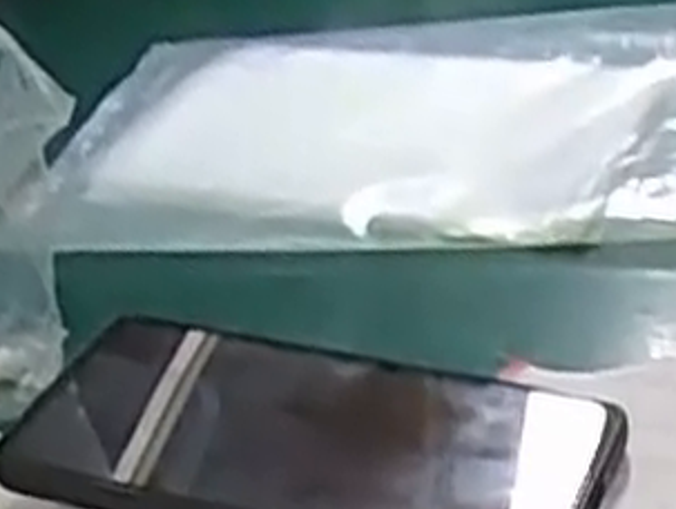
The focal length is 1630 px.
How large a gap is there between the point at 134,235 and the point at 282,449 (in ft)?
0.58

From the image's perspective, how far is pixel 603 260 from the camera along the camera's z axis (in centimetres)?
54.0

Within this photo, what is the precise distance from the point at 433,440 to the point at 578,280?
0.394ft

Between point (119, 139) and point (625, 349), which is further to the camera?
point (119, 139)

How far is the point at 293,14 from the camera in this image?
2.881ft

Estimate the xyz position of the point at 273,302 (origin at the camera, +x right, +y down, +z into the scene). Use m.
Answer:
(-0.022, 0.016, 0.562)

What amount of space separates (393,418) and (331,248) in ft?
0.43

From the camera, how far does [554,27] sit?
0.68m

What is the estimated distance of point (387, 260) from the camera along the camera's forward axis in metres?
0.56

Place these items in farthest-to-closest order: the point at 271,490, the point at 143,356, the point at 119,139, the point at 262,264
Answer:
the point at 119,139
the point at 262,264
the point at 143,356
the point at 271,490

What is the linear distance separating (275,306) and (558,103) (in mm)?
147

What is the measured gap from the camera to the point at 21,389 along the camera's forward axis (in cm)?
51.3

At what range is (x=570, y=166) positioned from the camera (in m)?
0.60

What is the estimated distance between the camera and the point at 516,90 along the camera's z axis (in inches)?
25.36

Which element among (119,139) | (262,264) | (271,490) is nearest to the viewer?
(271,490)

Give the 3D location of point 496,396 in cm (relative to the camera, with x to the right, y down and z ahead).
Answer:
(4.4, 3.9, 44.9)

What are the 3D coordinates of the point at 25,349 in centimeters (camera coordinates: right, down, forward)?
(-9.5, 2.9, 50.7)

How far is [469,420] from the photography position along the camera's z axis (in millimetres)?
443

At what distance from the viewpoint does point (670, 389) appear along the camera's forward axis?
0.47 metres

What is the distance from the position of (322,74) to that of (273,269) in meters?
0.14

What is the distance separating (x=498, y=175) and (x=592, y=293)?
0.313 ft

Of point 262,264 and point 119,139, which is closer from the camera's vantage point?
point 262,264
